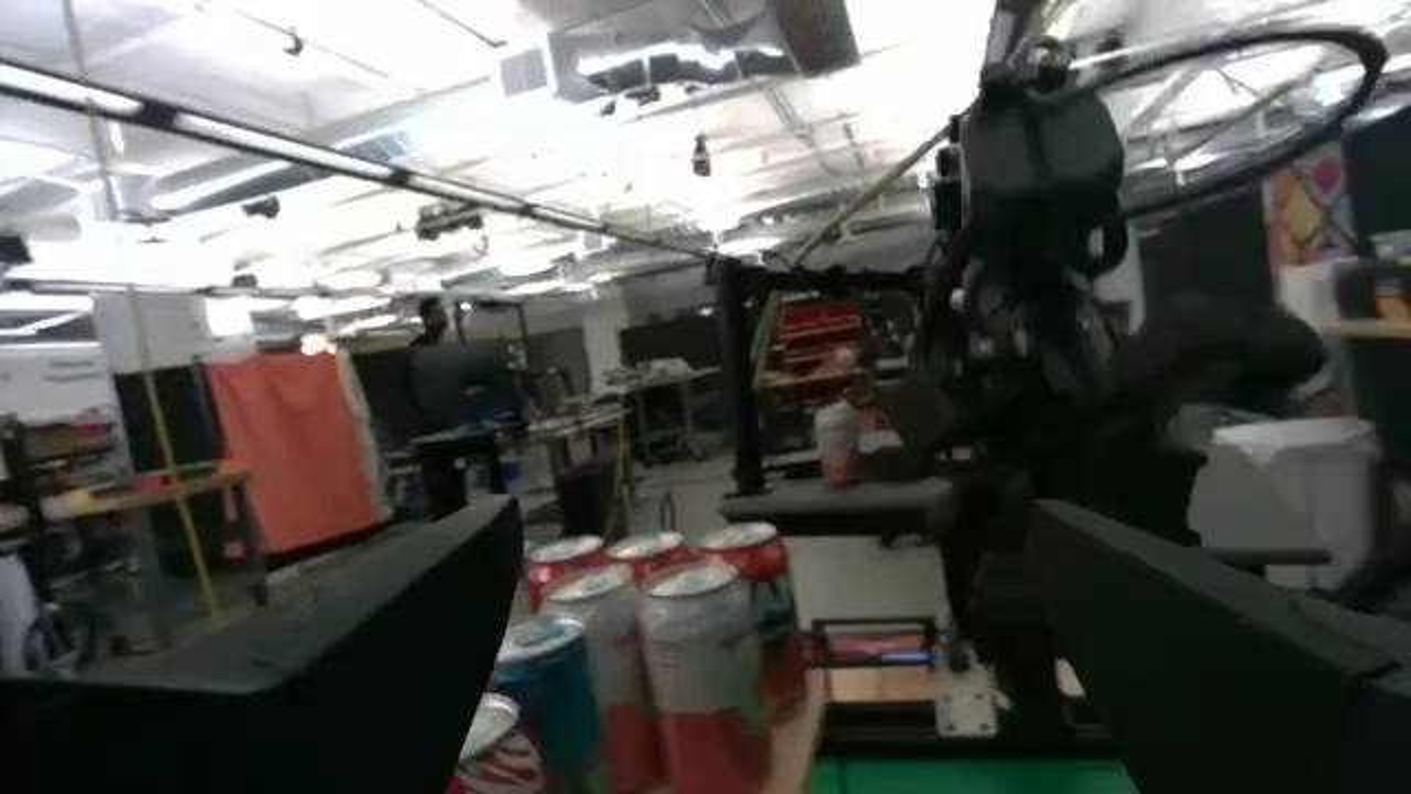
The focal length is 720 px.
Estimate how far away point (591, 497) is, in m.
4.466
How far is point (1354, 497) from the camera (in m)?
2.331
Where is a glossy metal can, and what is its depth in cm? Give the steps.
Position in the image: (746, 543)
Edge pixels: (732, 525), (806, 695)
Apparent size = √((806 − 732)² + (695 − 525)²) = 185 px
Physical size ≈ 12.4 cm
Distance = focal length × physical size ÷ apparent size = 720 × 12.4 ÷ 185 = 48.3 cm
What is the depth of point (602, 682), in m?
0.403
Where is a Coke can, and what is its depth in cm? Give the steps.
Position in the image: (697, 620)
Edge pixels: (651, 685), (760, 672)
Apparent size = √((760 − 651)² + (685 − 672)²) = 110 px
Physical size ≈ 6.1 cm
Distance = focal length × physical size ÷ apparent size = 720 × 6.1 ÷ 110 = 39.9 cm
